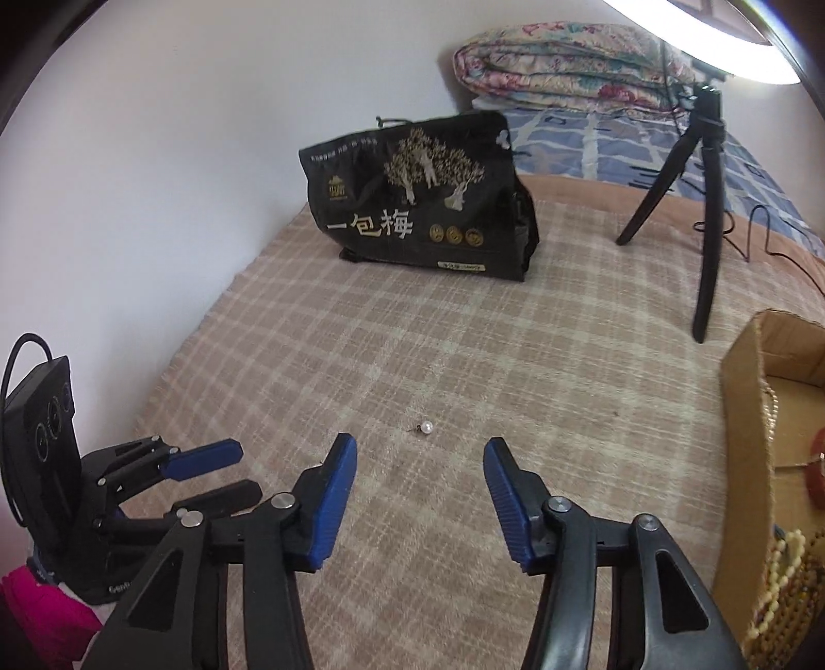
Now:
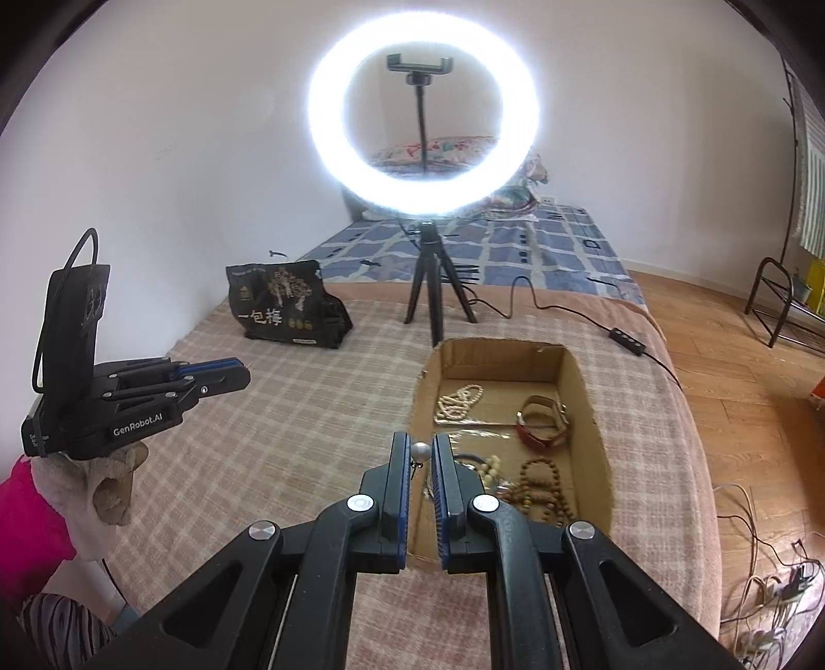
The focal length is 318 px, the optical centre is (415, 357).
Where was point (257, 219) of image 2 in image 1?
[339, 103]
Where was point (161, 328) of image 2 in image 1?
[209, 262]
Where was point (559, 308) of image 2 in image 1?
[786, 259]
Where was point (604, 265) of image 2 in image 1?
[781, 203]
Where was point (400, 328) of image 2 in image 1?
[617, 252]
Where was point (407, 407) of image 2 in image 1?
[690, 425]
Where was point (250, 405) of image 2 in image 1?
[371, 401]
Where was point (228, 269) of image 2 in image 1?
[303, 154]
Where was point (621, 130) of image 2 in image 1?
out of view
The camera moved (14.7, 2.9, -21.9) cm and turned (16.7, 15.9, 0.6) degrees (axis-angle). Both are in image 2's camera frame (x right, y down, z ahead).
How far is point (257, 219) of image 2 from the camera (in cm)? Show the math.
Match in image 1: (339, 103)
Lens distortion: too large to triangulate
Depth ≈ 76.8 cm
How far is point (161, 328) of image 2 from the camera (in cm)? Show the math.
Match in image 1: (209, 262)
Lens distortion: too large to triangulate
Depth ≈ 54.5 cm
